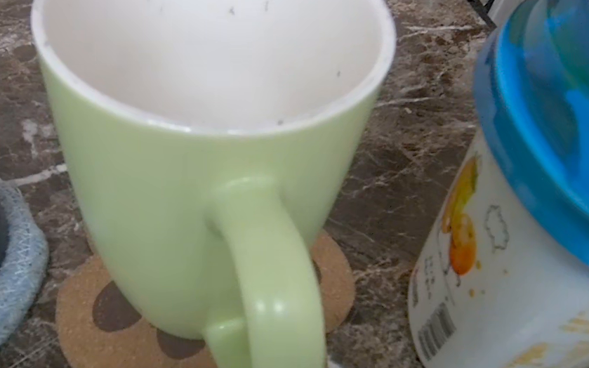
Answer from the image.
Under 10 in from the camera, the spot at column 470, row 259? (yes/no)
Yes

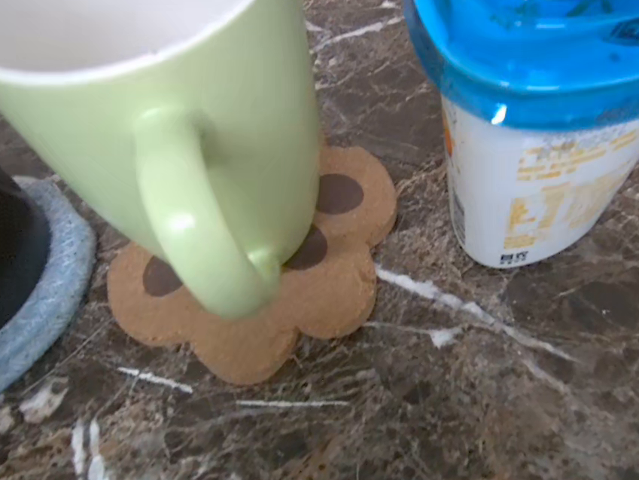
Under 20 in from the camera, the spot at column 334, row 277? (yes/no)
Yes

